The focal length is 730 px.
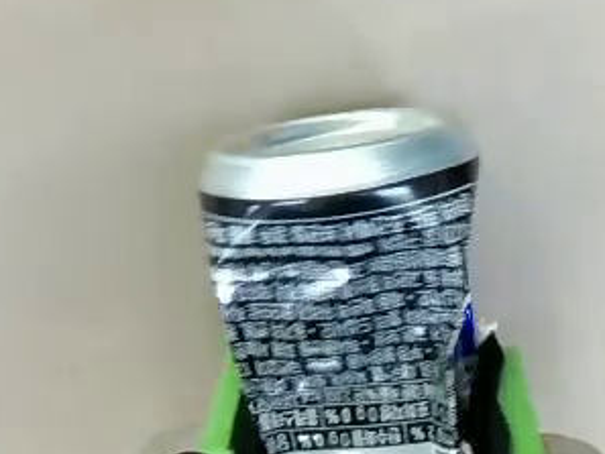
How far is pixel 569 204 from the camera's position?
162 millimetres

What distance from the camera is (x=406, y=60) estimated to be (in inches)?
6.07

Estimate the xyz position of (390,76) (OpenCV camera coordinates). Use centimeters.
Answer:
(1.9, -3.2, 15.5)

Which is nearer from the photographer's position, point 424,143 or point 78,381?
point 424,143

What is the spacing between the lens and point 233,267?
123mm

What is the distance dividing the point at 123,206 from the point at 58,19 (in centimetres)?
4.4

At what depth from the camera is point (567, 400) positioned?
171 millimetres

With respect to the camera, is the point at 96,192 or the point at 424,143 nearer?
the point at 424,143

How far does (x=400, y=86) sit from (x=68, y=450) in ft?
0.386

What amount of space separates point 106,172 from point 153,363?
4.6 centimetres

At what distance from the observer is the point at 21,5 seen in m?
0.149

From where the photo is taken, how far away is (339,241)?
11.6 centimetres

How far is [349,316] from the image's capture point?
122 millimetres

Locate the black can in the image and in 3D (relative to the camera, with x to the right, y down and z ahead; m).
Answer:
(345, 322), at (0.007, 0.016, 0.123)

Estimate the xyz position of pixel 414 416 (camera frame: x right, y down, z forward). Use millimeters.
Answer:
(20, 33, 125)

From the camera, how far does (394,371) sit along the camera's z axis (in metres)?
0.124

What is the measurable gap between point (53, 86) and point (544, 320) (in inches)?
4.91
